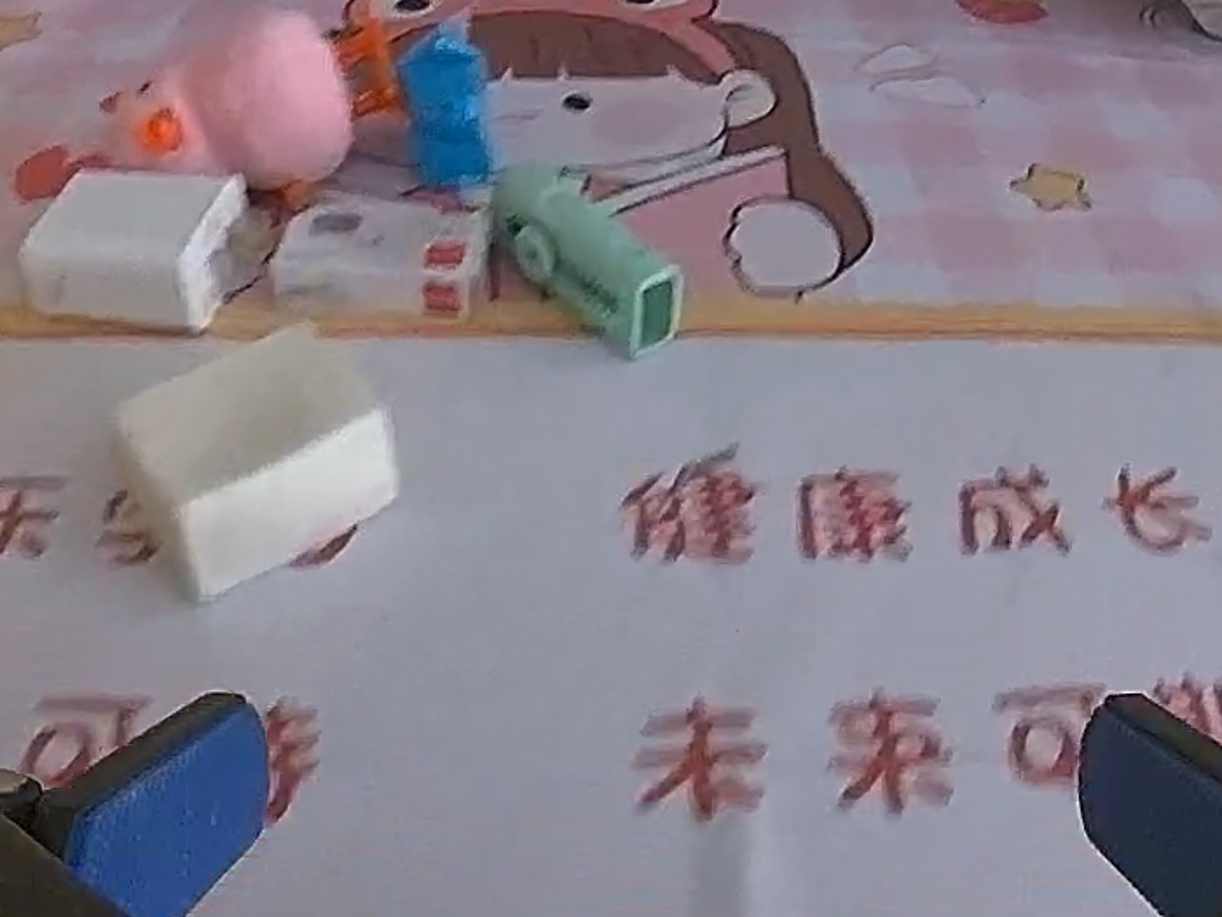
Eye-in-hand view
If you ran np.fliplr on the photo, which side would the pink toy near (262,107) appear on, right or left? -> right
If the two vertical halves of the frame changed places, would the pink toy be found to the right of the centre line? -> yes
Is it true that the white block near (254,455) is anywhere but the left half of the image? -> no
